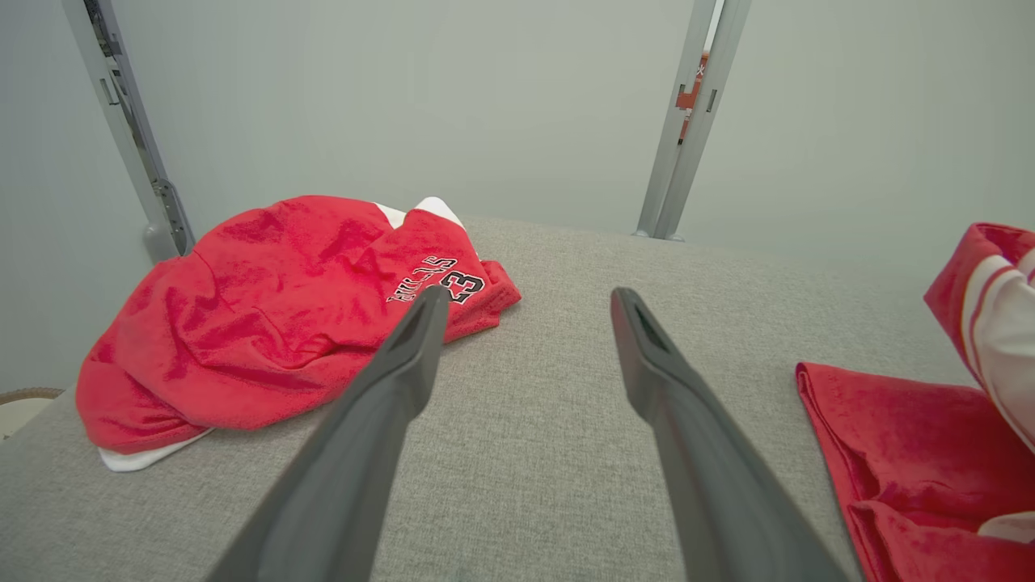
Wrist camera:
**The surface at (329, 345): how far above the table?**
0.9 inches

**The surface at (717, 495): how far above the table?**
5.4 inches

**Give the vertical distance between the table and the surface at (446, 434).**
0.0 inches

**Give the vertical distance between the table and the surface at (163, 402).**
0.9 inches

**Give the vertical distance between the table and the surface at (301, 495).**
5.3 inches

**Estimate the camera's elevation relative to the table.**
7.7 inches

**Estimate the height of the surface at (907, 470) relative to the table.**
0.6 inches

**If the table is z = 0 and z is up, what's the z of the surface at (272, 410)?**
0.6 inches

